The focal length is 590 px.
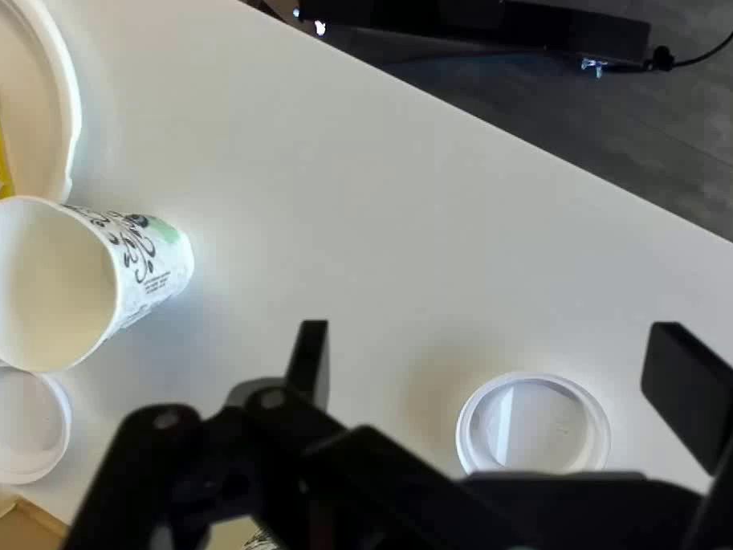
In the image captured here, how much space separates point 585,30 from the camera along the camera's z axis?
3.526 feet

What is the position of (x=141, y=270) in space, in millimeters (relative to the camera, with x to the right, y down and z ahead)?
(-121, -3, 319)

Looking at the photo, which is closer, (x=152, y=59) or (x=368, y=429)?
(x=368, y=429)

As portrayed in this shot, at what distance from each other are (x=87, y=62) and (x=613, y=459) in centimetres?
43.2

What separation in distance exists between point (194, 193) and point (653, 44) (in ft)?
3.537

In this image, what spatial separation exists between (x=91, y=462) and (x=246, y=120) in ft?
0.902

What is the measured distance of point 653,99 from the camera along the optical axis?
3.812ft

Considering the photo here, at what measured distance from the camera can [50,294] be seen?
33.3 cm

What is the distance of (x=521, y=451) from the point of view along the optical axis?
388 mm

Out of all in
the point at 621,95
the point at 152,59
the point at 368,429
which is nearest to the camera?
the point at 368,429

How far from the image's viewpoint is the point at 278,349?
1.321 feet

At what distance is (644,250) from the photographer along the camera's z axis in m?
0.359

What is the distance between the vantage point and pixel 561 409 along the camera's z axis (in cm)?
38.0

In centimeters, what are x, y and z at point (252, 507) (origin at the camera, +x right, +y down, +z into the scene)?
(-2.2, 4.6, 11.6)

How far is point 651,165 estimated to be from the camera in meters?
1.179

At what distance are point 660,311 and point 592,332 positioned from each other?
0.139 feet

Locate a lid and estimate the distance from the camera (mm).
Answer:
(532,424), 384 mm

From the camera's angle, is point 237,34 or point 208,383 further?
point 208,383
